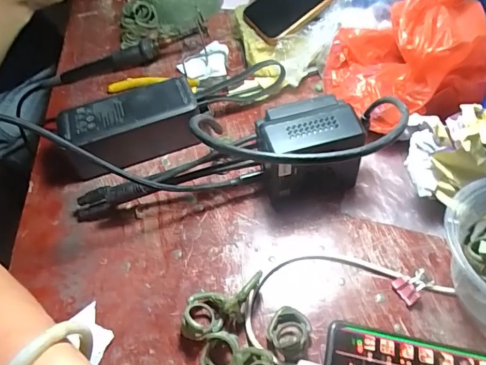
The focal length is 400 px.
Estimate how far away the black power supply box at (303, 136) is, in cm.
33.5
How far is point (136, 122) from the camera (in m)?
0.357
